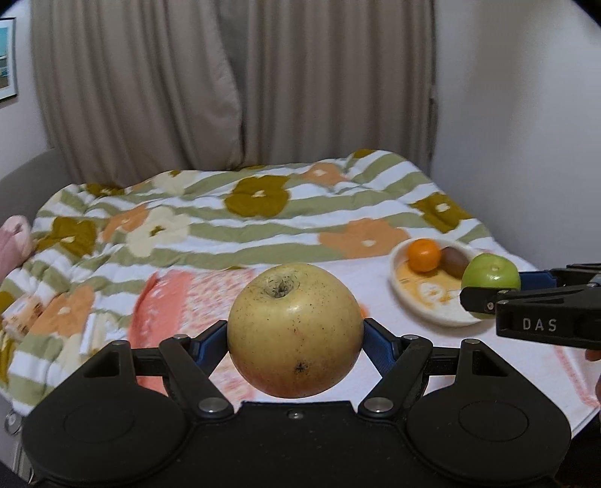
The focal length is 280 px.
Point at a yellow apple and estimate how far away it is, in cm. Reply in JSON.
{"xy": [295, 333], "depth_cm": 11.2}
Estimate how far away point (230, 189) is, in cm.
111.9
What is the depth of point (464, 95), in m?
0.958
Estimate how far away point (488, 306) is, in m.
0.154
